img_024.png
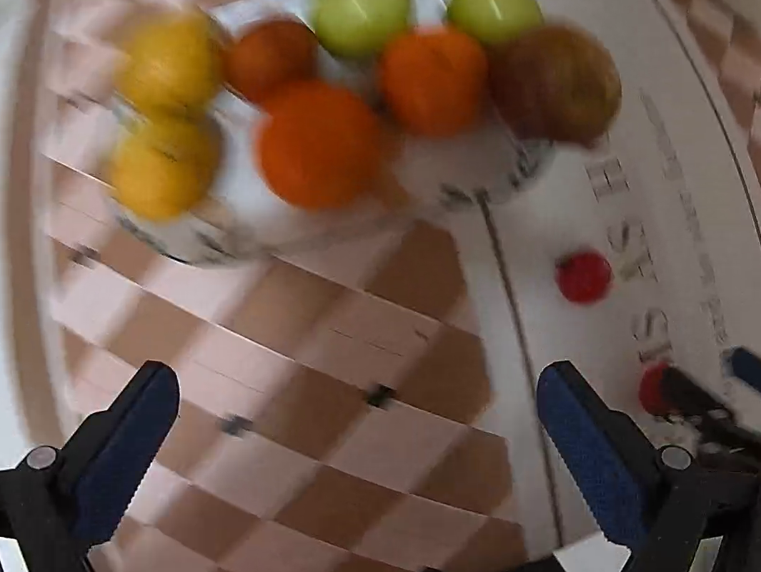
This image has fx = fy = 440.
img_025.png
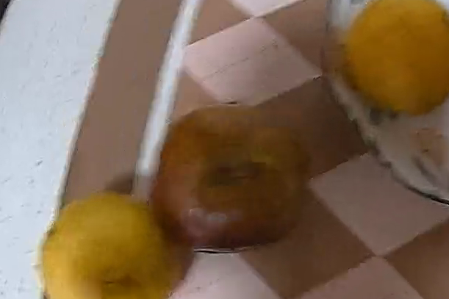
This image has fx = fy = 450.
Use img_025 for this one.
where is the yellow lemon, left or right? right
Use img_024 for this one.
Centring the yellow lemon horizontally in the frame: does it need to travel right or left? right
